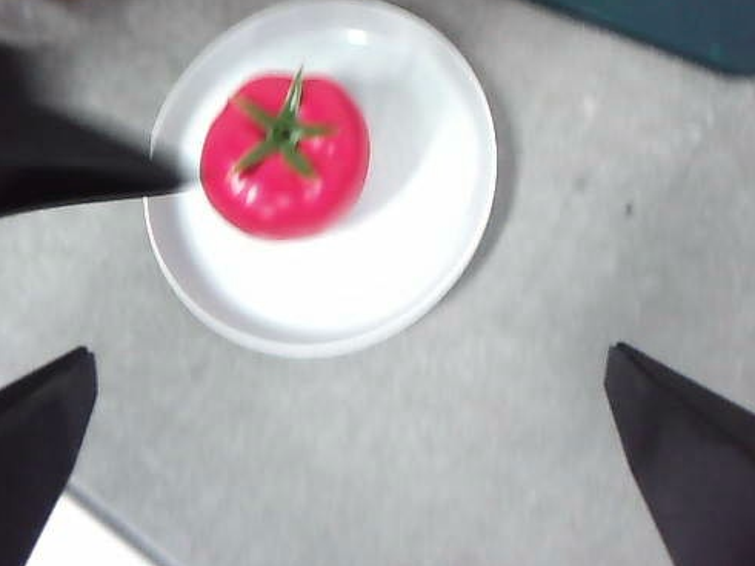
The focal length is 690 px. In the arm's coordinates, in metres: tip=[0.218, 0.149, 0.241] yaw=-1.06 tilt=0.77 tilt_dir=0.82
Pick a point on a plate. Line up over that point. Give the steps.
Plate: pixel (335, 291)
Going straight down, the gripper lands at: (480, 422)
Offset right in the image ≈ -0.067 m
Offset up in the image ≈ 0.063 m
Image right, in the arm's axes = (cos(yaw), sin(yaw)) = (cos(-1.06), sin(-1.06)) = (0.489, -0.872)
Image up, in the arm's axes = (-sin(yaw), cos(yaw)) = (0.872, 0.489)
Move = offset right × image right + offset up × image up = -0.067 × (0.489, -0.872) + 0.063 × (0.872, 0.489) = (0.022, 0.089) m
New position = tip + move = (0.218, 0.149) + (0.022, 0.089) = (0.240, 0.238) m
Distance to move = √(0.022² + 0.089²) = 0.092 m
Lined up to begin with (within 0.02 m)? 0.092 ≥ 0.02, so no
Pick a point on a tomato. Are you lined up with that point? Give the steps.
Tomato: pixel (285, 153)
Going straight down, the gripper lands at: (480, 422)
Offset right in the image ≈ -0.075 m
Offset up in the image ≈ 0.114 m
Image right, in the arm's axes = (cos(yaw), sin(yaw)) = (cos(-1.06), sin(-1.06)) = (0.489, -0.872)
Image up, in the arm's axes = (-sin(yaw), cos(yaw)) = (0.872, 0.489)
Move = offset right × image right + offset up × image up = -0.075 × (0.489, -0.872) + 0.114 × (0.872, 0.489) = (0.063, 0.121) m
New position = tip + move = (0.218, 0.149) + (0.063, 0.121) = (0.281, 0.270) m
Distance to move = √(0.063² + 0.121²) = 0.136 m
Lined up (within 0.02 m)? 0.136 ≥ 0.02, so no
